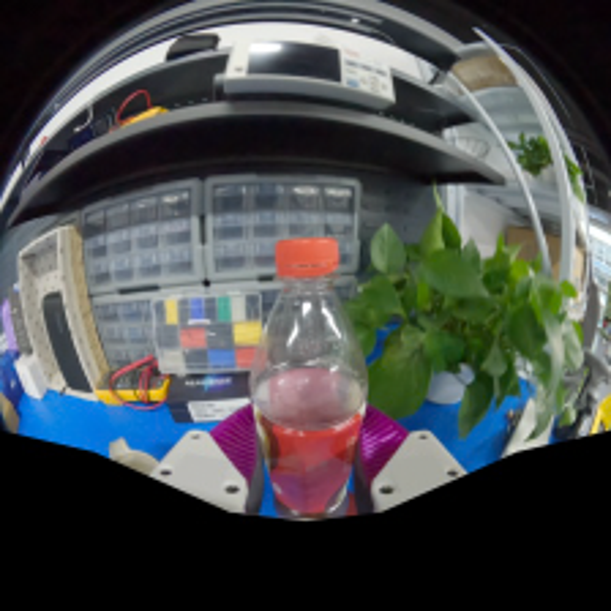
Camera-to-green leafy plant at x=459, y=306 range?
The depth is 272 millimetres.
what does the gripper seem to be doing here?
gripping a plastic bottle
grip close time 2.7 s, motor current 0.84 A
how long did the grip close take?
2.7 s
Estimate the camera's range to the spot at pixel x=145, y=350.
I'd estimate 399 millimetres.
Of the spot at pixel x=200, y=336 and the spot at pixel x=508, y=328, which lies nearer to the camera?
The spot at pixel x=508, y=328 is nearer.
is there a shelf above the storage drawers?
Yes, a dark shelf runs above them.
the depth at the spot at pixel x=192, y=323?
It's roughly 358 millimetres from the lens.
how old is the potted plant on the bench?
can't tell from a photo
